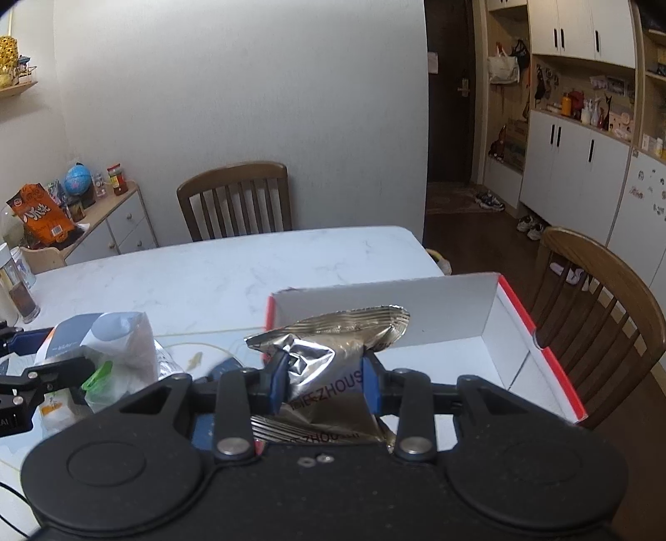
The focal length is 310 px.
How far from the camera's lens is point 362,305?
1.156 ft

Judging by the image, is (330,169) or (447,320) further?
(330,169)

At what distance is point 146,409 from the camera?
0.234 feet

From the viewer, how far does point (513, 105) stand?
204.8 cm

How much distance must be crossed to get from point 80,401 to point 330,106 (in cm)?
121.1

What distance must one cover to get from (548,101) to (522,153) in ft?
1.727

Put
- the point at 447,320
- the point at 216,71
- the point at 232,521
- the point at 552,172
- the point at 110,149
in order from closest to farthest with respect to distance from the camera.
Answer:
the point at 232,521 → the point at 447,320 → the point at 216,71 → the point at 110,149 → the point at 552,172

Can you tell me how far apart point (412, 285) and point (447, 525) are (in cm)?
31.8

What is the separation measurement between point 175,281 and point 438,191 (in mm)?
2707

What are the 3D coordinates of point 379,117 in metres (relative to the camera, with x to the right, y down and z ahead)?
(0.213, -0.665, 1.101)

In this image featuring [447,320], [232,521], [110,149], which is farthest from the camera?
[110,149]

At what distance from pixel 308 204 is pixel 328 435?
1247mm

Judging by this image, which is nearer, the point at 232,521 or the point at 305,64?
the point at 232,521

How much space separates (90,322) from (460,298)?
37.1cm

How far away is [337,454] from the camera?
2.17 inches

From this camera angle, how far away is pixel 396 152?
119.3 cm

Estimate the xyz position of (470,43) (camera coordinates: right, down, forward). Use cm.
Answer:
(133.6, -223.8, 198.3)

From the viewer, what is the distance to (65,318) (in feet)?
1.637

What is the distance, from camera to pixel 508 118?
7.074 ft

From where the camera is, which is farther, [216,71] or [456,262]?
[456,262]

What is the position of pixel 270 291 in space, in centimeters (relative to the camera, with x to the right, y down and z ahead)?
(-9.5, 1.3, 52.1)

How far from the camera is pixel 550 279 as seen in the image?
5.335 feet

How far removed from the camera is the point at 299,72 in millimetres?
969
